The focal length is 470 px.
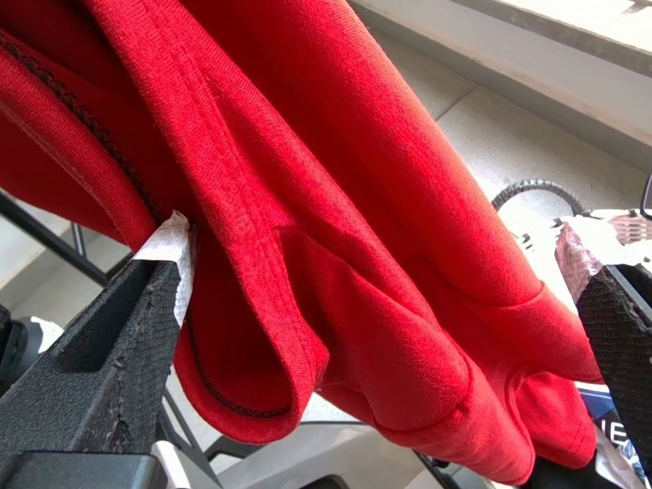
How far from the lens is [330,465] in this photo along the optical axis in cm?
58.8

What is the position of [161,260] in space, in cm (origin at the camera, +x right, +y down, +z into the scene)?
(-3.4, 0.3, 9.8)

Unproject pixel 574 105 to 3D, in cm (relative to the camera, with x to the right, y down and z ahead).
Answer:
(47.4, -26.5, 87.4)

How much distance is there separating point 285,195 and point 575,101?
92.8cm

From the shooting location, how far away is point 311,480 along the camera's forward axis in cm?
59.1

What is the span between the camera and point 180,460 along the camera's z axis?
17.07 inches

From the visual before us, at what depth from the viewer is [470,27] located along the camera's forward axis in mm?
968

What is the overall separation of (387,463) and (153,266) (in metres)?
0.537

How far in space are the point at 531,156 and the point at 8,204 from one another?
1.070 m

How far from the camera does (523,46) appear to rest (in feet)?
2.871

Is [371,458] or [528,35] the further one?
[528,35]

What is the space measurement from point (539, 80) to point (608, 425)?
2.382 ft

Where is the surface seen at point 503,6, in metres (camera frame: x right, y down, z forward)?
(0.320, -0.430, 0.833)

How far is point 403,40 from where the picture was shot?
1.300 meters

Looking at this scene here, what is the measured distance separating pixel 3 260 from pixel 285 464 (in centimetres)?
120.1

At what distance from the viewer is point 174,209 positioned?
0.115 m

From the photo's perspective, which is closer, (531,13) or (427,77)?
(531,13)

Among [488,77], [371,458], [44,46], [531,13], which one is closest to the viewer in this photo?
[44,46]

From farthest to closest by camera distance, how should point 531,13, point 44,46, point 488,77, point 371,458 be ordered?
point 488,77 > point 531,13 > point 371,458 > point 44,46

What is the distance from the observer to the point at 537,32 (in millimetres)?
802

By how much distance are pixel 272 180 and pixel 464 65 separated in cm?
113.7

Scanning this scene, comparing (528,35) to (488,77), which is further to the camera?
(488,77)

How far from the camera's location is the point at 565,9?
0.749 m
